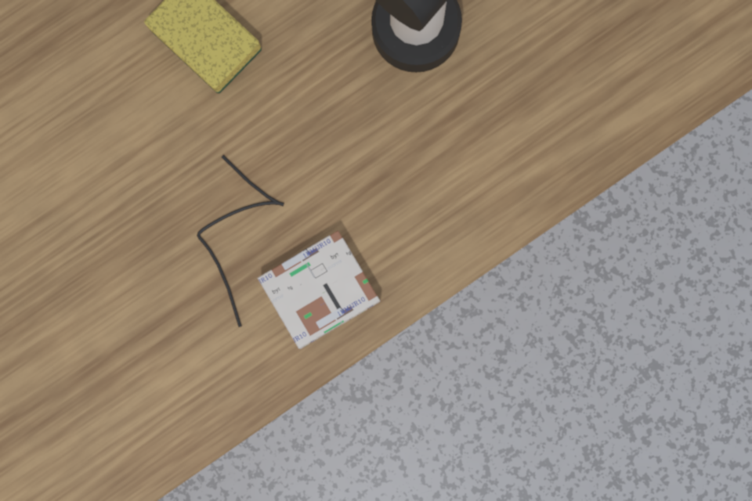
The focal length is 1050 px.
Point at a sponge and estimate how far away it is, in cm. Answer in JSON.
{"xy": [204, 39], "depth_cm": 94.9}
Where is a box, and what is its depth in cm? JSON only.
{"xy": [319, 290], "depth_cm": 92.4}
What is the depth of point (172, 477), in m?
0.94
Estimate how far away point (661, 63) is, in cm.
96.5
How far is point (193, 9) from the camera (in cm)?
95.2
